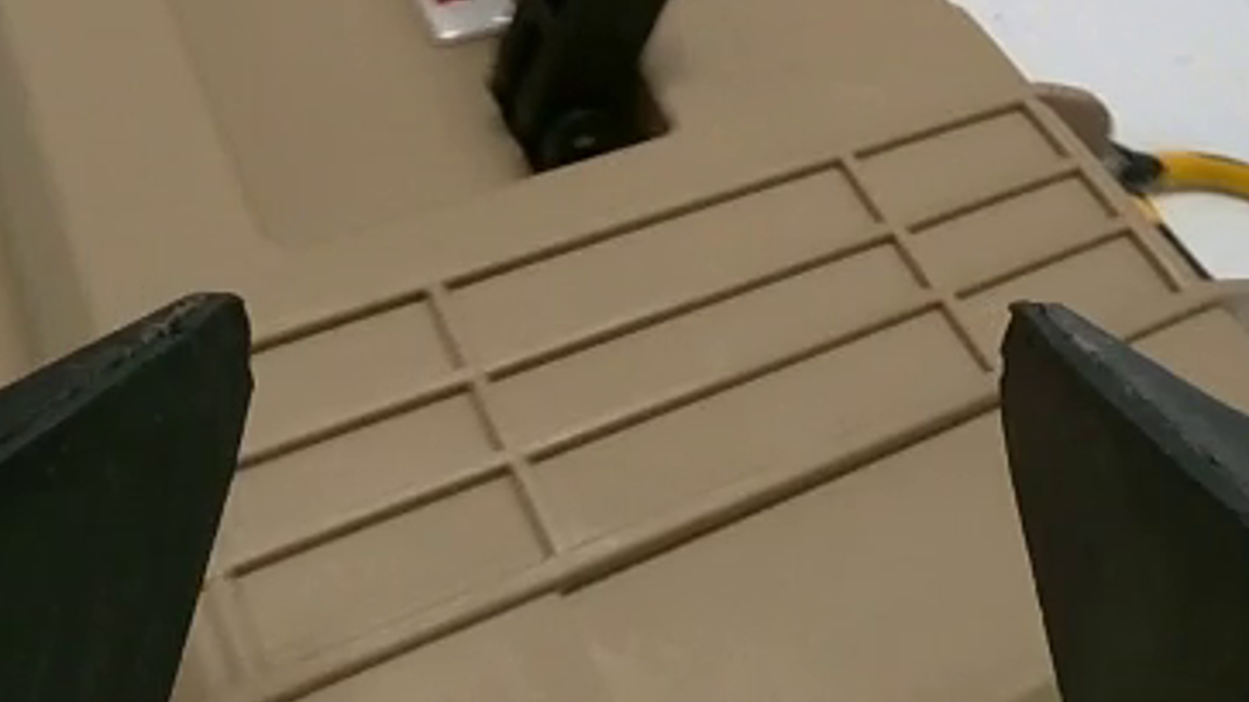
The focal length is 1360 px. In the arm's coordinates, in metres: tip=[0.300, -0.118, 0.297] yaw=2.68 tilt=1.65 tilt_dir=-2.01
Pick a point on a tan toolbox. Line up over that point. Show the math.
Tan toolbox: at (617, 662)
Where the gripper would land: (532, 622)
Error right in the picture ≈ 0.013 m
Error up in the picture ≈ -0.004 m
Picture right, in the arm's axes = (cos(yaw), sin(yaw)) = (cos(2.68), sin(2.68)) = (-0.895, 0.445)
Picture up, in the arm's axes = (-sin(yaw), cos(yaw)) = (-0.445, -0.895)
Move = error right × picture right + error up × picture up = 0.013 × (-0.895, 0.445) + (-0.004) × (-0.445, -0.895) = (-0.010, 0.009) m
New position = tip + move = (0.300, -0.118) + (-0.010, 0.009) = (0.290, -0.109) m
Length of the move = √((-0.010)² + 0.009²) = 0.013 m
Lined up before moving (within 0.02 m)? 0.013 < 0.02, so yes
